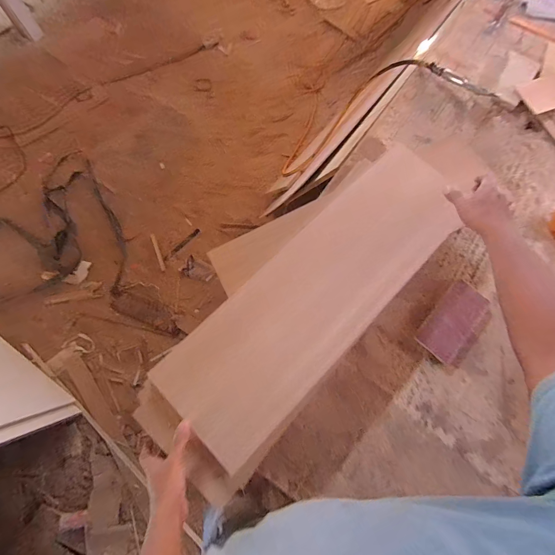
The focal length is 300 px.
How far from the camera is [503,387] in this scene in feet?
2.17

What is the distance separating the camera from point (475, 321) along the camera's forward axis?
685 mm

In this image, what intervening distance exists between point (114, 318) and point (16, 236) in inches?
28.69

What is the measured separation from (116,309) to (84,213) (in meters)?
0.57

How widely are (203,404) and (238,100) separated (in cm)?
179.6

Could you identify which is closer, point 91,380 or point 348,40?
point 91,380

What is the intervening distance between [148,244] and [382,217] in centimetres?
129.7

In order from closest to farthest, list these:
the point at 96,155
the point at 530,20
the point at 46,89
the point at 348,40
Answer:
the point at 530,20 → the point at 96,155 → the point at 46,89 → the point at 348,40

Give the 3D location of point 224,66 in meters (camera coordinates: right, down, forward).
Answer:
(-0.363, -1.436, 2.046)

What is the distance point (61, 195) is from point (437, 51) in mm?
1818

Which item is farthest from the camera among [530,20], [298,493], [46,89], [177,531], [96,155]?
[46,89]

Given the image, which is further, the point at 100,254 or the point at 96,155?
the point at 96,155

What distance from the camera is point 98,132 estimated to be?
1864 millimetres

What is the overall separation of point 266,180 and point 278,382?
4.203ft

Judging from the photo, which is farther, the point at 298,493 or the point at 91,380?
the point at 91,380

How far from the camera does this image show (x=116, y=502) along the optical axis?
1278 millimetres

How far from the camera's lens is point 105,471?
1.29m

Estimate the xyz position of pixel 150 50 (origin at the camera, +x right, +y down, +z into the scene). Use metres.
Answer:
(-0.861, -1.533, 2.033)

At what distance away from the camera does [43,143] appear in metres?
1.80

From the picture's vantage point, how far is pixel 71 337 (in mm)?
1420

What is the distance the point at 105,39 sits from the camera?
195.6 cm

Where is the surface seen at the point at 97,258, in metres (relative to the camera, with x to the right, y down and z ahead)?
(-0.929, -0.097, 1.554)

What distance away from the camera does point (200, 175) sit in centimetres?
170.6
